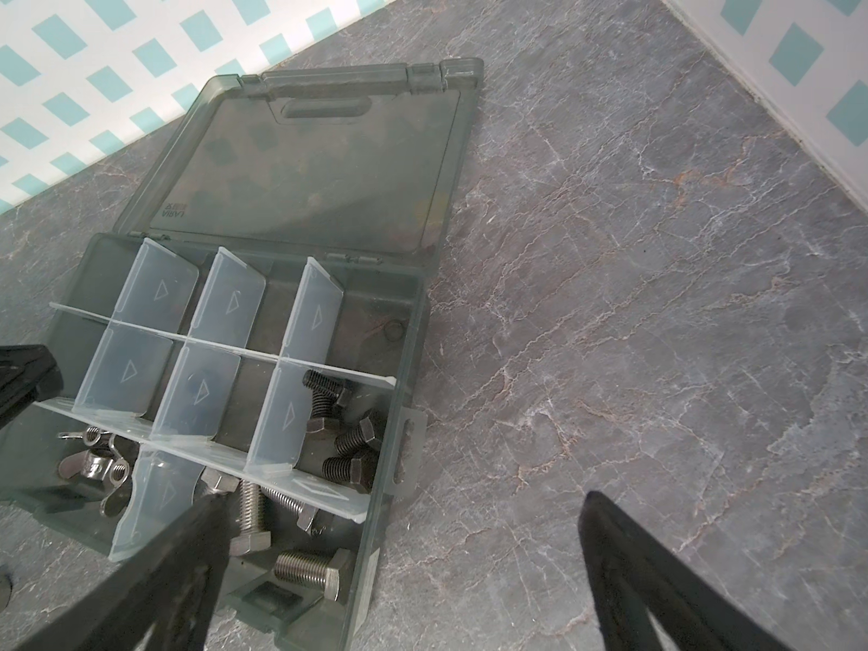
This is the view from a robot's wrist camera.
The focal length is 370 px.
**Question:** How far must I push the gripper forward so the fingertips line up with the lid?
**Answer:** around 30.2 cm

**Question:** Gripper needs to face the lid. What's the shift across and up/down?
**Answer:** 8.7 cm to the left, then 5.1 cm up

